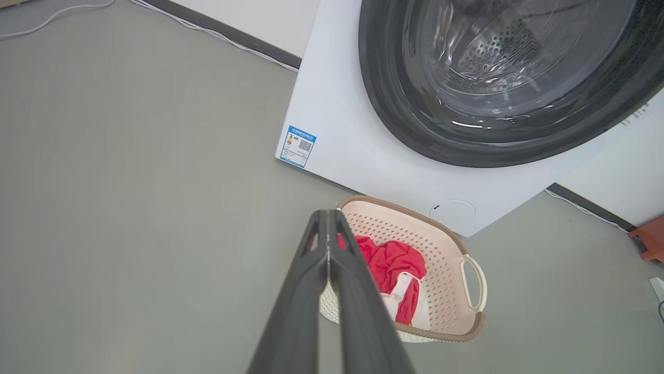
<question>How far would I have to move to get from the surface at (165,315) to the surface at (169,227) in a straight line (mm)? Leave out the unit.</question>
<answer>170</answer>
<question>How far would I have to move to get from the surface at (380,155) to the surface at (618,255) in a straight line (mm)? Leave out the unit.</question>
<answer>1550</answer>
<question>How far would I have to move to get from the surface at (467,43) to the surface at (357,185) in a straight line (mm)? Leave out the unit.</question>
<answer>420</answer>
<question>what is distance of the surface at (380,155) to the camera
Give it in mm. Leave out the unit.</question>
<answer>658</answer>
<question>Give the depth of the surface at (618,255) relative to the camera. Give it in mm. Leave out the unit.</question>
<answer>1257</answer>
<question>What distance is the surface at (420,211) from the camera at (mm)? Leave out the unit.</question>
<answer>755</answer>
